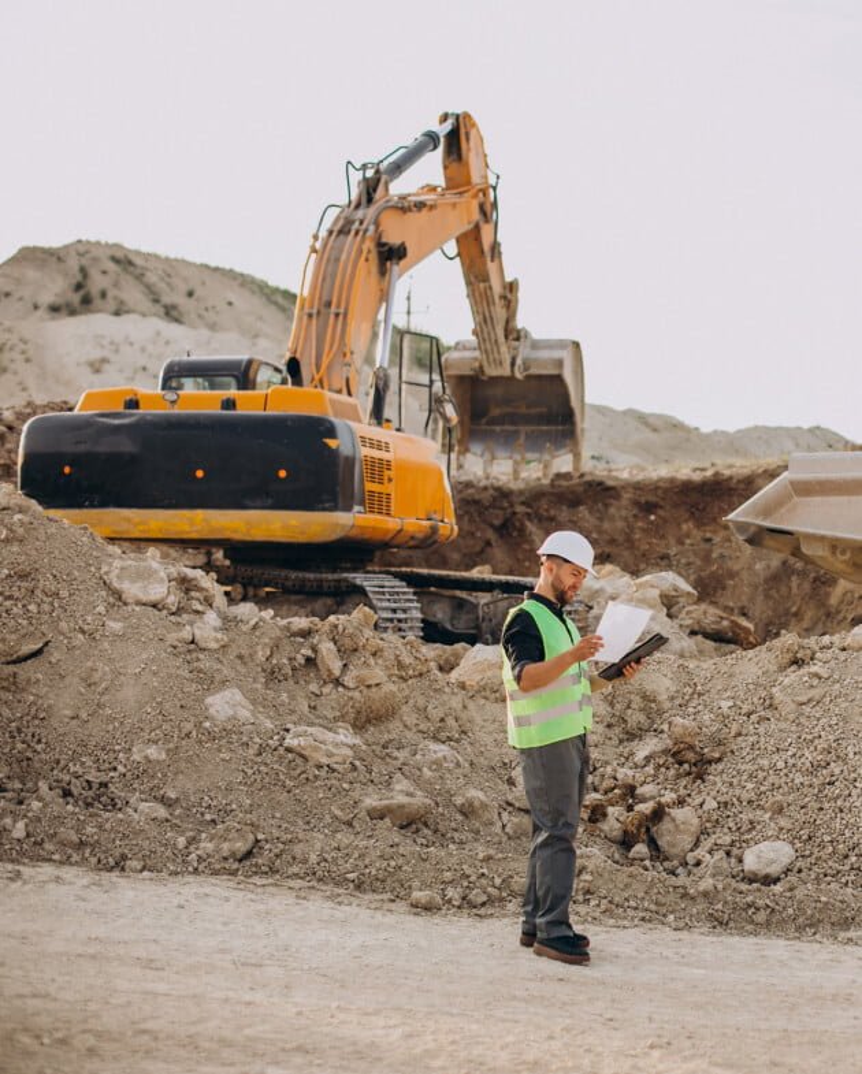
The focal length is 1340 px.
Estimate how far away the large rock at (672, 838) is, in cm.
607.8
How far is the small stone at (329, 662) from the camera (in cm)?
697.7
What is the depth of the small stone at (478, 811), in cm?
616.4
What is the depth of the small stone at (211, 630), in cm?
683.6
